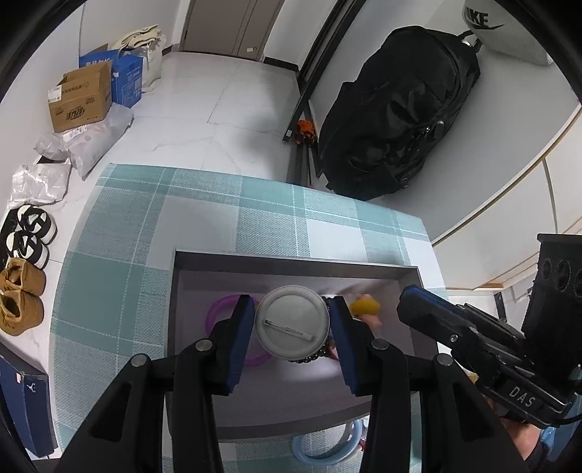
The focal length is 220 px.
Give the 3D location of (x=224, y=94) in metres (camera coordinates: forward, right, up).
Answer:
(1.067, -0.394, 0.914)

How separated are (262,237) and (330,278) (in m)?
0.08

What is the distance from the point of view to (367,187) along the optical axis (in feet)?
1.42

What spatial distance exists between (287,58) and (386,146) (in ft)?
6.76

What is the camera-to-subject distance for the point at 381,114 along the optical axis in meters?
0.32

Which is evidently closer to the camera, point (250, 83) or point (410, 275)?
point (410, 275)

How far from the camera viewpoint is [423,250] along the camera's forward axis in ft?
0.91

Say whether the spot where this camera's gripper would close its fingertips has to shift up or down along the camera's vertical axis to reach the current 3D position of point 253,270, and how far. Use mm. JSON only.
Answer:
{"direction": "up", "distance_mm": 21}

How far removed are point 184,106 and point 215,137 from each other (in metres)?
0.34

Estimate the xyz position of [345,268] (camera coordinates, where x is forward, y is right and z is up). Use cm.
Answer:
(14.7, 3.7, -1.4)

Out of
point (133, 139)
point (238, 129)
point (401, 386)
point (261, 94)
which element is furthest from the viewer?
point (261, 94)

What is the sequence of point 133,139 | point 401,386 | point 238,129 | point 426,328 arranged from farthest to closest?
point 238,129 > point 133,139 > point 426,328 > point 401,386

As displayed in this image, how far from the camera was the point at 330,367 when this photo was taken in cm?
16.0

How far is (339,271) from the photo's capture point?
152 millimetres

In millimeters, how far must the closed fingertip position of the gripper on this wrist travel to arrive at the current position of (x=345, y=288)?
65

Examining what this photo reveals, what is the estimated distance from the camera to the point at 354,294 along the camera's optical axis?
18.9 cm

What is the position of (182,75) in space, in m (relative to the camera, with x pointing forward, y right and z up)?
(1.067, -0.744, 1.186)

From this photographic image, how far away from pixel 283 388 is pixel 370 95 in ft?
1.53

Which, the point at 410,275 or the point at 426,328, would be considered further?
the point at 410,275

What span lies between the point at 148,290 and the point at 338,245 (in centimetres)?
18.2

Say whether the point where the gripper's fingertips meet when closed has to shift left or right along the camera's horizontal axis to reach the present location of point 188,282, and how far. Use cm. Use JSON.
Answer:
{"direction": "left", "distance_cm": 6.7}

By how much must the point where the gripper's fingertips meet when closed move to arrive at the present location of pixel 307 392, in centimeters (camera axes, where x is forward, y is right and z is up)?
(1.3, 1.3, -7.4)

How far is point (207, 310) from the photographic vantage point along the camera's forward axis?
14.8cm

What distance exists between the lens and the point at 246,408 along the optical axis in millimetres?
124

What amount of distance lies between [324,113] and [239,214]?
0.98 m

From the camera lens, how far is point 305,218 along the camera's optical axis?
23.2 centimetres
